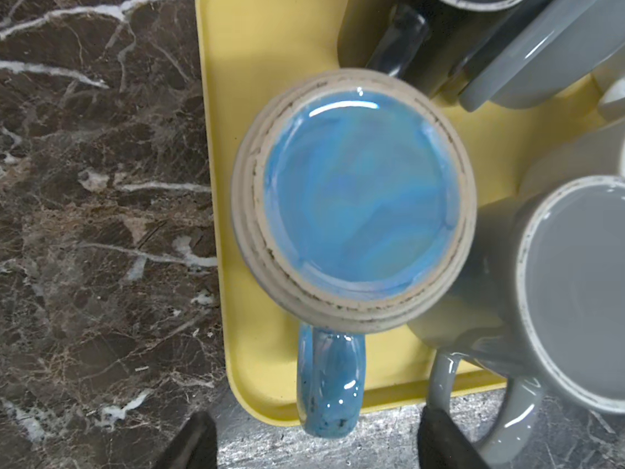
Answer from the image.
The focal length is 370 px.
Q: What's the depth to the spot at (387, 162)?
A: Somewhere near 122 mm.
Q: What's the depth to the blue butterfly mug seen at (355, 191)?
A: Somewhere near 120 mm.
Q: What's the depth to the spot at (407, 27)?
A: Somewhere near 159 mm.
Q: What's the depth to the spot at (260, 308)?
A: Somewhere near 220 mm.
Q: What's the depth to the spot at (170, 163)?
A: Somewhere near 227 mm.
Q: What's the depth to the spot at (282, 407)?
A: Somewhere near 215 mm.
